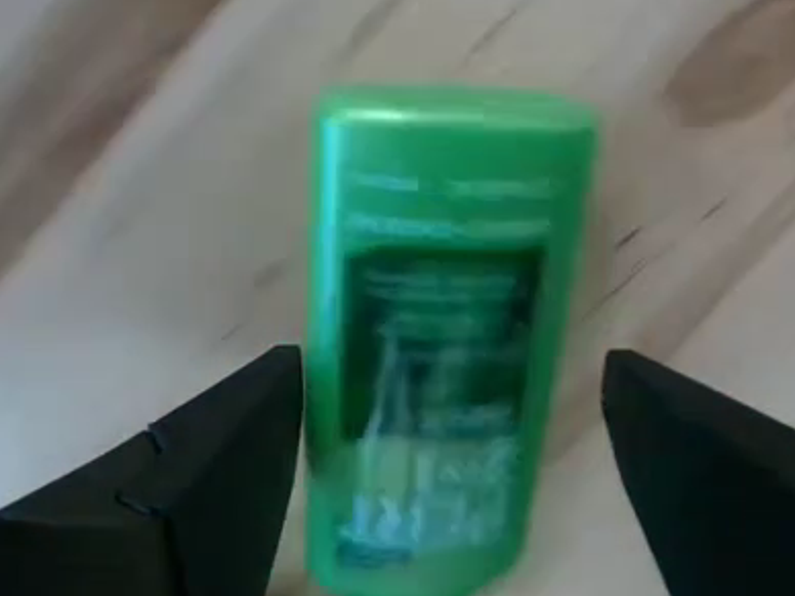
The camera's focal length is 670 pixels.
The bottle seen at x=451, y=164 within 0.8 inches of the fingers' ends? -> No.
